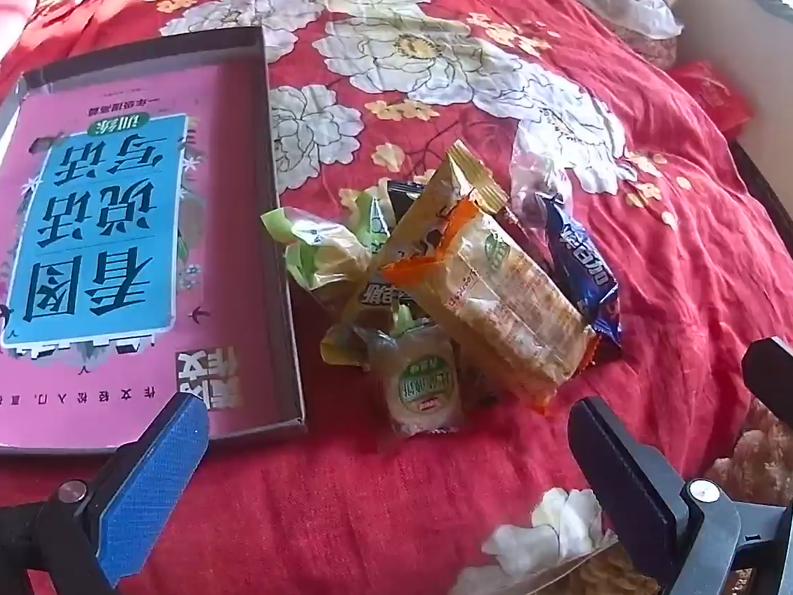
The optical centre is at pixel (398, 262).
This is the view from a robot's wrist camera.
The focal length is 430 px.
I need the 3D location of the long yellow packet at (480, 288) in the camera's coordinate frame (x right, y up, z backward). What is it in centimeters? 3.4, -0.6, -16.3
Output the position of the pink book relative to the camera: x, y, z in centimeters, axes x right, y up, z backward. -16.0, 0.1, -20.9
